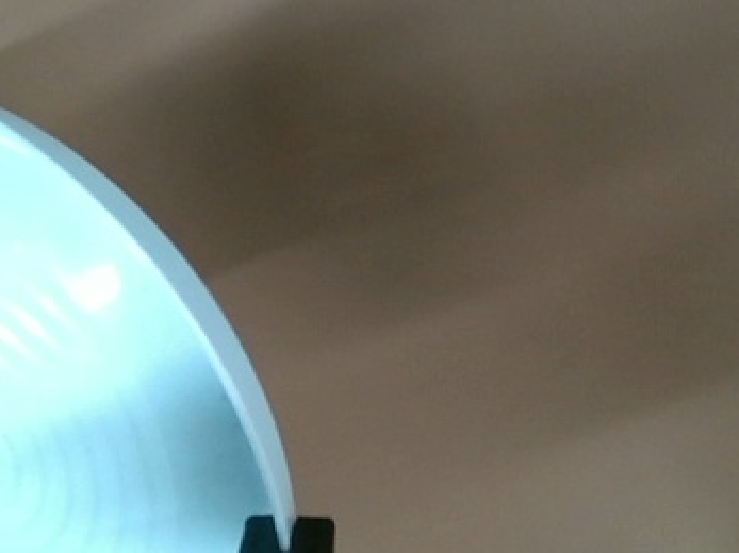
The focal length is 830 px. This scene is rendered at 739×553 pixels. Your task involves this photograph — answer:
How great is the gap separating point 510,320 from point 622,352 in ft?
0.245

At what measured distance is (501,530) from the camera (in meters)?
0.603

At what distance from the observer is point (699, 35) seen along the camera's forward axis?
0.438 metres

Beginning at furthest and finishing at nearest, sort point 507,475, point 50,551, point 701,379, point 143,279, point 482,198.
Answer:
point 507,475, point 701,379, point 482,198, point 50,551, point 143,279

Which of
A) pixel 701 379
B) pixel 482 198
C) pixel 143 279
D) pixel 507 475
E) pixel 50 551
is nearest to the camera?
pixel 143 279

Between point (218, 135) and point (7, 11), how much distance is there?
13.9 centimetres

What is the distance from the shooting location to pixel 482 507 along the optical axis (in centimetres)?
59.5

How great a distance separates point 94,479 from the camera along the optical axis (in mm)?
180

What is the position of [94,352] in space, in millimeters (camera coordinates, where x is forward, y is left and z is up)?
(168, 56, -16)

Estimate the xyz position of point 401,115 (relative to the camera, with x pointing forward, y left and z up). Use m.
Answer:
(0.474, -0.018, 0.092)

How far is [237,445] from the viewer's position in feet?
0.539

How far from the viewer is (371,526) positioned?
0.614 m

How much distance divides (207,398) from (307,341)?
38.6 centimetres

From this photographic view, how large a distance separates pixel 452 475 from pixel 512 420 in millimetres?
63

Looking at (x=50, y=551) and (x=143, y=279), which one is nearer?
(x=143, y=279)

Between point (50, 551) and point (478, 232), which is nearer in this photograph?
point (50, 551)

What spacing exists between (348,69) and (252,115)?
6.4 centimetres

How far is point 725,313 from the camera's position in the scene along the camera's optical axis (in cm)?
50.9

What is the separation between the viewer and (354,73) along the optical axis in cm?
46.5

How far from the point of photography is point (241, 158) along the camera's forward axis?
49.5 centimetres

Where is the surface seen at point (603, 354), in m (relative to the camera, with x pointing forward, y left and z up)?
(0.529, -0.149, -0.050)

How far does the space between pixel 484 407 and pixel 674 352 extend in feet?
0.414

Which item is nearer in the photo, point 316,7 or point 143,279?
point 143,279
